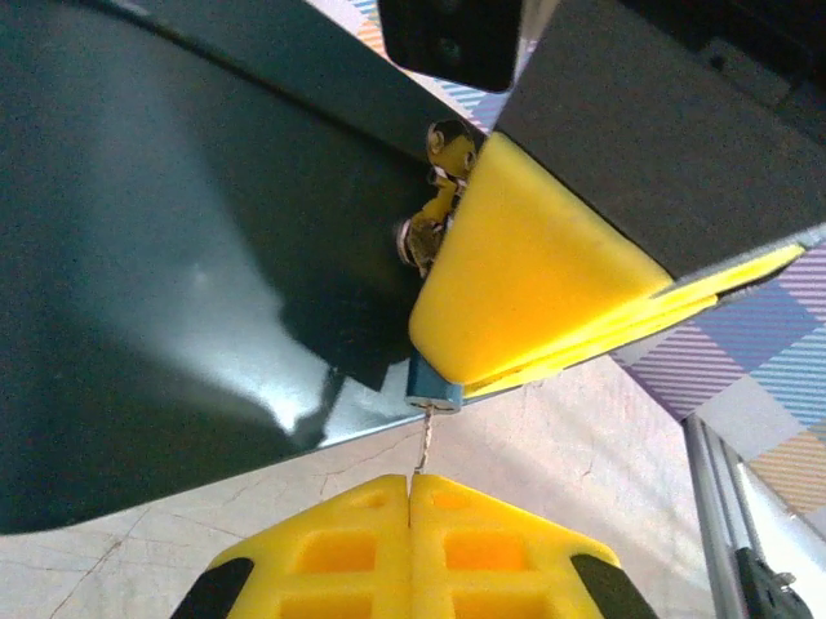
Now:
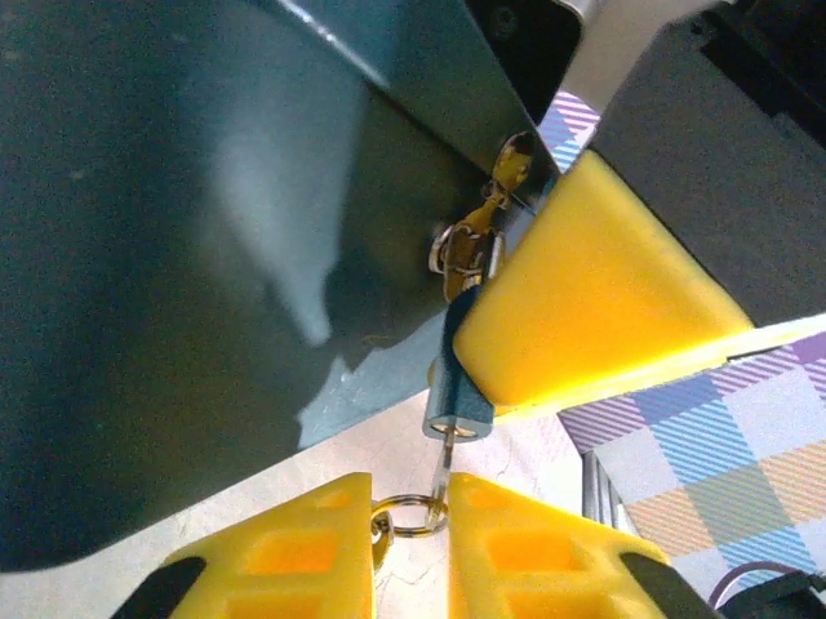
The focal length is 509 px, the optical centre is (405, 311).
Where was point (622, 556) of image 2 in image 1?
on the gripper
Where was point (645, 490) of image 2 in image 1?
[766, 442]
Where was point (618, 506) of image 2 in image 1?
[738, 465]
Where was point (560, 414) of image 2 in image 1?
[644, 383]
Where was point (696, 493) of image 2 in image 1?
[824, 433]
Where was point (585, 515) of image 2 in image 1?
[697, 487]
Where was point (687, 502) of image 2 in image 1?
[817, 444]
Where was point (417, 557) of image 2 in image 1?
hidden
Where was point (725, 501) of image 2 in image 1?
out of view
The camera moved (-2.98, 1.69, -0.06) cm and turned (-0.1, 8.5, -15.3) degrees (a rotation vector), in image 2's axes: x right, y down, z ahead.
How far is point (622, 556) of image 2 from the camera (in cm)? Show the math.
In image 1: it moves with the camera, so can't triangulate
Estimated depth: about 6.3 cm
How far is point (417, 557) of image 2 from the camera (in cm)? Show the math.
In image 1: hidden, so can't triangulate
Estimated depth: about 22.9 cm
